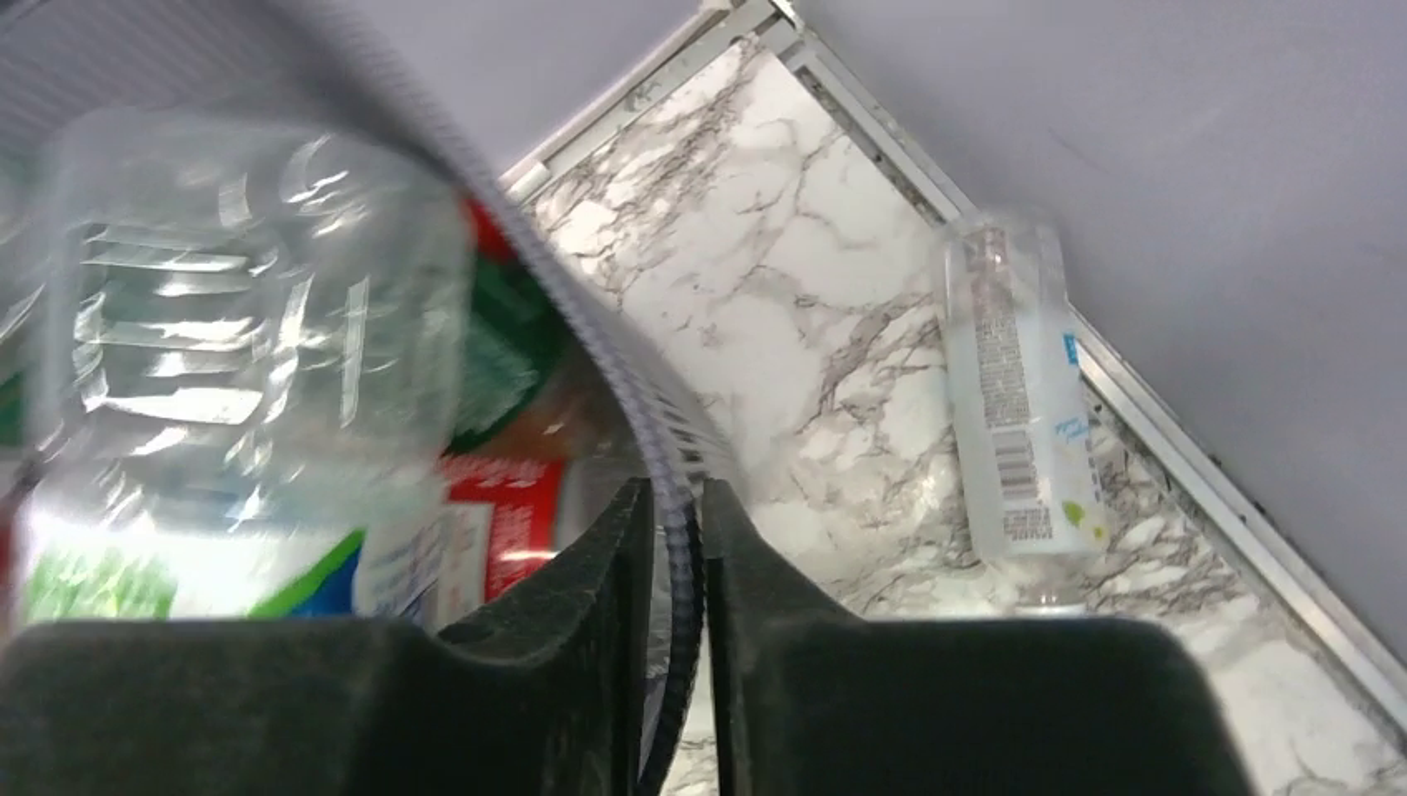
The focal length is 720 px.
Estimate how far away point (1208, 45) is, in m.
0.23
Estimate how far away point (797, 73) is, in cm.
47.1
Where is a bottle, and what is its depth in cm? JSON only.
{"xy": [1037, 521], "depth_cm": 32.6}
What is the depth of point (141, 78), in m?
0.16
